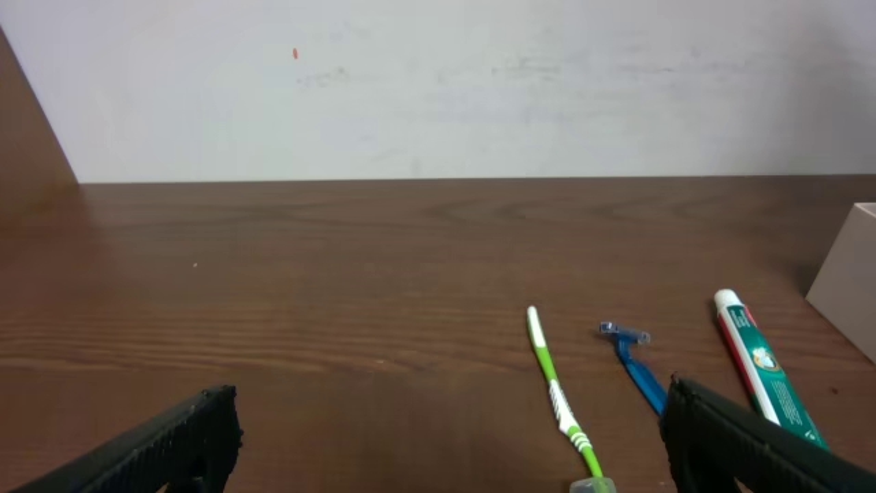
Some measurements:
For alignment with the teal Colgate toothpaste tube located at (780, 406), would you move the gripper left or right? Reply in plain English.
From the hand's current position, the teal Colgate toothpaste tube located at (780, 406) is to the right.
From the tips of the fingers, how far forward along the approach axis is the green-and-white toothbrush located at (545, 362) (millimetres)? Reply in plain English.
Counting only the direction the gripper points, the green-and-white toothbrush located at (545, 362) is ahead of the jaw tips by 176 millimetres.
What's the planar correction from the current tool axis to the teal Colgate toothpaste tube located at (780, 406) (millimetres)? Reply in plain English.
Aligning the claw with the teal Colgate toothpaste tube located at (780, 406) in the gripper frame takes 209 millimetres to the right and 134 millimetres down.
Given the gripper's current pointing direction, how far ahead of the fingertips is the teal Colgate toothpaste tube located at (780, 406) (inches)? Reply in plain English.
Along the tool axis, the teal Colgate toothpaste tube located at (780, 406) sits beyond the tool tip by 5.1 inches.
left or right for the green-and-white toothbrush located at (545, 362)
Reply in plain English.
The lateral correction needed for the green-and-white toothbrush located at (545, 362) is to the right.
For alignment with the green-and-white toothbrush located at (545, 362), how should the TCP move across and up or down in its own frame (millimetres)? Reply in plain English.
The alignment correction needed for the green-and-white toothbrush located at (545, 362) in the end effector's frame is 74 millimetres to the right and 139 millimetres down.
